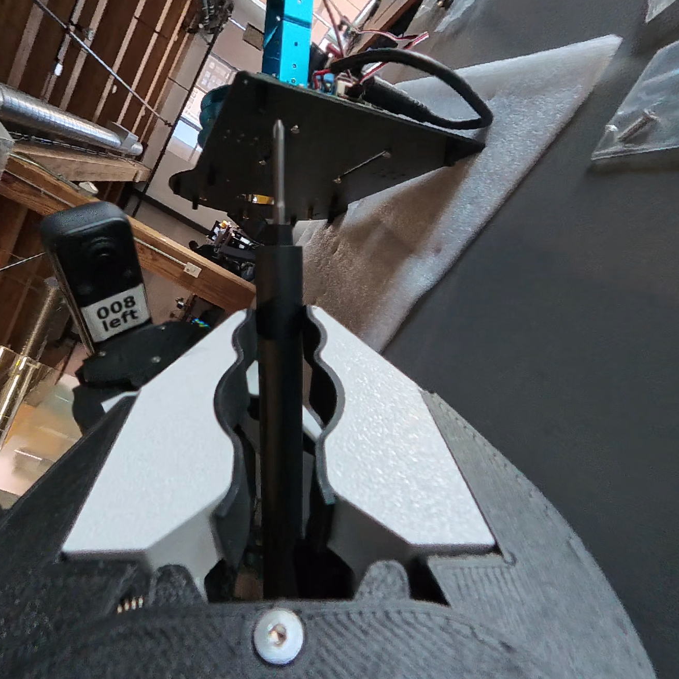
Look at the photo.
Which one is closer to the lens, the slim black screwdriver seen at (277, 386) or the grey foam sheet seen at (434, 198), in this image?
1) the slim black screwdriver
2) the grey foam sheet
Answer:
1
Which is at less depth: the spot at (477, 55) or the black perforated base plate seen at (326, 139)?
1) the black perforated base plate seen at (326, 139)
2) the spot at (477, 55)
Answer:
1
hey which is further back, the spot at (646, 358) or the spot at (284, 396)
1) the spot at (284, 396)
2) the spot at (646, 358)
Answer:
1
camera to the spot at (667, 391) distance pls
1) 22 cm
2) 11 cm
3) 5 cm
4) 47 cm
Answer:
2
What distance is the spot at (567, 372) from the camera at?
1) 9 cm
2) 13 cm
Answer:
2
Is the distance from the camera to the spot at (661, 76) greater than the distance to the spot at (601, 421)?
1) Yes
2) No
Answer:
1
